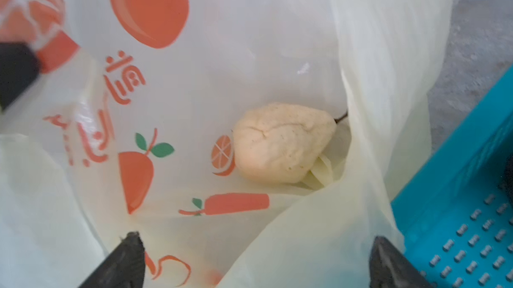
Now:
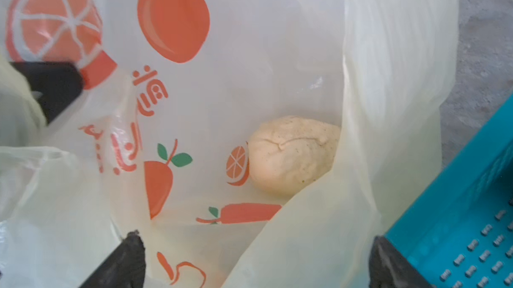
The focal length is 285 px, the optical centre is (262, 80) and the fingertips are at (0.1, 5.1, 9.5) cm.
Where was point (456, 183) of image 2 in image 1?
[446, 168]
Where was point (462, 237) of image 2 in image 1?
[451, 223]
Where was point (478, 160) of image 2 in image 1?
[468, 144]
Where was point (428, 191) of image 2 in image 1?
[417, 177]
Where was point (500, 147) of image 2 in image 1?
[490, 131]
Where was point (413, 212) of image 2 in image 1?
[402, 199]
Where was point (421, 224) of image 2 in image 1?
[410, 211]
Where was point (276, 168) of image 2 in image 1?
[262, 155]
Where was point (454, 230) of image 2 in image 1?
[443, 216]
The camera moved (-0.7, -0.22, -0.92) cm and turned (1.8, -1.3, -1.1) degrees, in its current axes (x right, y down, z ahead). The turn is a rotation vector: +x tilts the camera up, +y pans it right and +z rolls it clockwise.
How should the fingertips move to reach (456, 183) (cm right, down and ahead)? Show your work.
Match in image 1: (446, 168)
Lens distortion: small
Corrected for the turn = (446, 168) rotated by (-1.8, 1.3, 1.1) degrees = (455, 183)
Shift in x = 455 - 456 = -1 px, too small to triangulate
Depth ≈ 15.1 cm
Right of the camera ≈ 10.3 cm
Down from the camera ≈ 5.1 cm
From the fingertips = (right, down, depth) - fingertips = (10.3, 5.1, 15.1) - (0.1, 5.1, 9.5) = (10.2, 0.0, 5.6) cm
If I closed now, would that point be between the fingertips? no
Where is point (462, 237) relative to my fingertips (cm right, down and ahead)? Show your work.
Match in image 1: (451, 223)
Lens distortion: small
Corrected for the turn = (451, 223) rotated by (-1.8, 1.3, 1.1) degrees = (461, 241)
Shift in y = 241 - 237 = 4 px, too small to triangulate
Depth ≈ 22.1 cm
Right of the camera ≈ 15.6 cm
Down from the camera ≈ 11.4 cm
From the fingertips = (right, down, depth) - fingertips = (15.6, 11.4, 22.1) - (0.1, 5.1, 9.5) = (15.5, 6.3, 12.6) cm
If I closed now, would that point be between the fingertips? no
